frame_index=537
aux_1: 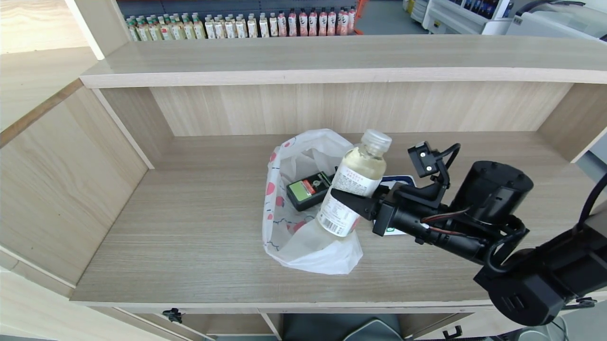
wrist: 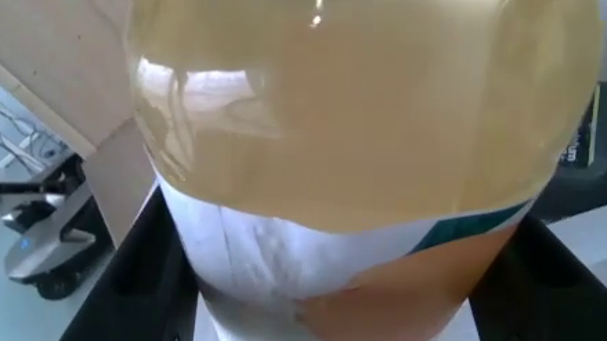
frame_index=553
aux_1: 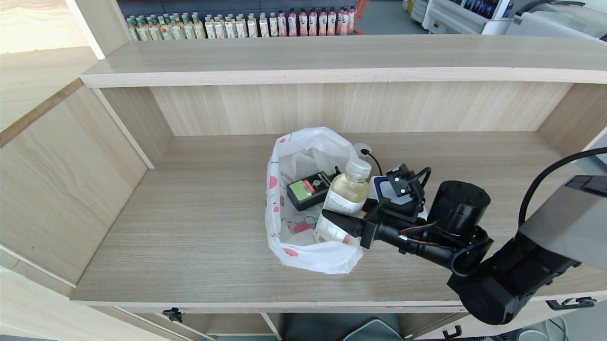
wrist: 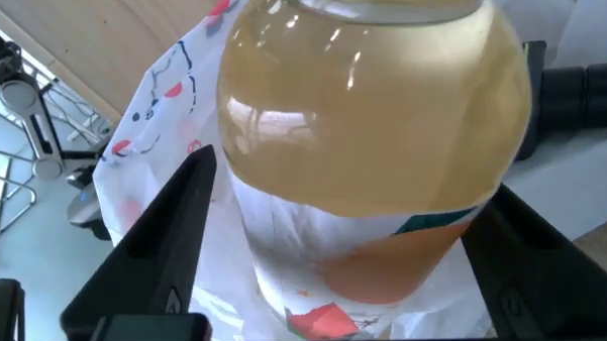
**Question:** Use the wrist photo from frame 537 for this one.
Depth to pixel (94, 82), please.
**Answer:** 53.7 cm.

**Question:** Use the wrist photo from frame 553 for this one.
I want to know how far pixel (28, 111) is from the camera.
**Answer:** 128.9 cm.

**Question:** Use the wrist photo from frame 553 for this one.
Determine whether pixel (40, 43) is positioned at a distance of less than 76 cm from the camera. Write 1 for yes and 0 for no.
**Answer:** 1

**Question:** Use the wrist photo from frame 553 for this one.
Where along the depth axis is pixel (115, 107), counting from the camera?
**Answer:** 50.4 cm.

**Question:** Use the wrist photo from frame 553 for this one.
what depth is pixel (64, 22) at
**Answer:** 43.8 cm.

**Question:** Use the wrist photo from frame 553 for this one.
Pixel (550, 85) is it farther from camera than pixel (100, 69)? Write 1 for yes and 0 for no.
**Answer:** 0

